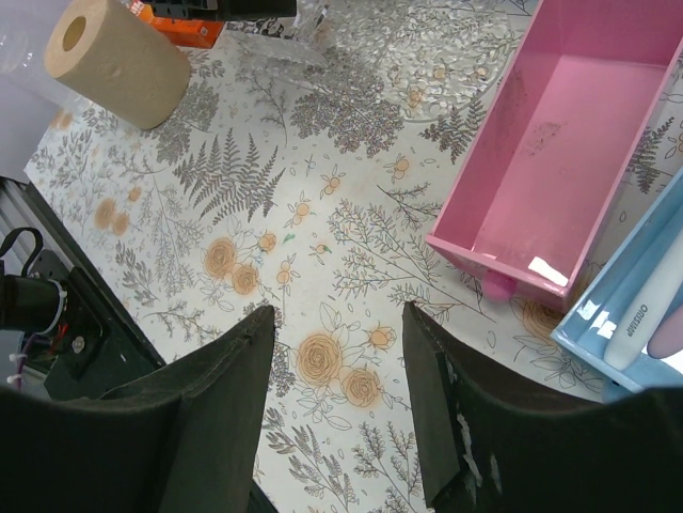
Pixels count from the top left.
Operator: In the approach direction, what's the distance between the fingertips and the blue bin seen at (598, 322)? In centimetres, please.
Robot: It's 4.4 centimetres.
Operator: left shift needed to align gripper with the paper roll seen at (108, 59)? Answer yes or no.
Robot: Yes.
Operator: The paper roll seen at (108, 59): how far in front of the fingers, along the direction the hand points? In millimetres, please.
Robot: Something like 341 millimetres.
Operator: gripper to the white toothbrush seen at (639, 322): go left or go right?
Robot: The white toothbrush seen at (639, 322)? right.
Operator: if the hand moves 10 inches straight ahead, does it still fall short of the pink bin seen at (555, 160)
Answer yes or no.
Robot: No.
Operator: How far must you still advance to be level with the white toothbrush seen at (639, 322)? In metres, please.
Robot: Roughly 0.032 metres ahead of the tips.
